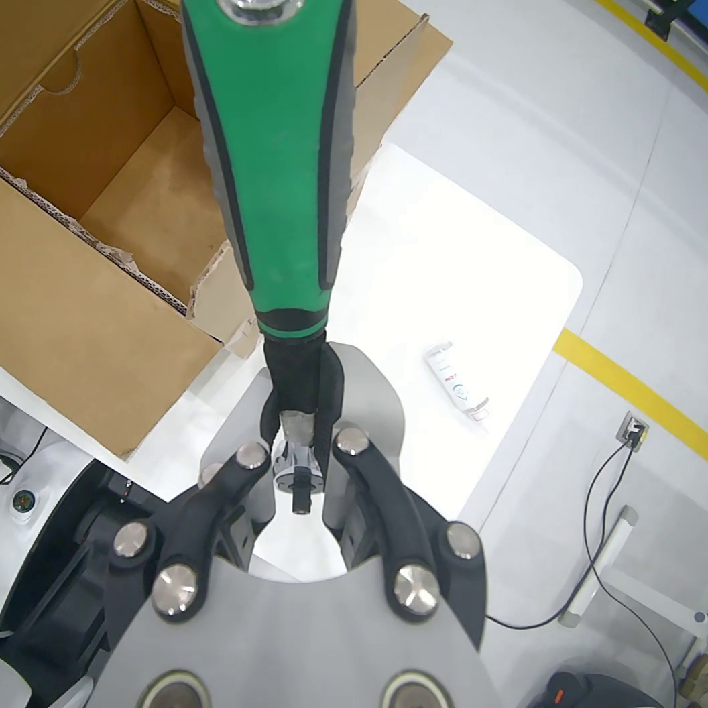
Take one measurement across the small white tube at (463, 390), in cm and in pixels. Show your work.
Actual span ≈ 12.2 cm
Opposite edges: (434, 346), (482, 419)
Span in pixels = √((482 - 434)² + (419 - 346)²) = 87 px
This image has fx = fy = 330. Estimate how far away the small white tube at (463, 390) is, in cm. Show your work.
Depth = focal length × actual span / span in pixels = 330 × 12.2 / 87 = 46.3 cm
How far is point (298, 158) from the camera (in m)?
0.066
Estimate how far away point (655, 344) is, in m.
1.193
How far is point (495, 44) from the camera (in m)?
1.241
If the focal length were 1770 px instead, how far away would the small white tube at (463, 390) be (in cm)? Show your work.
Depth = focal length × actual span / span in pixels = 1770 × 12.2 / 87 = 248.2 cm
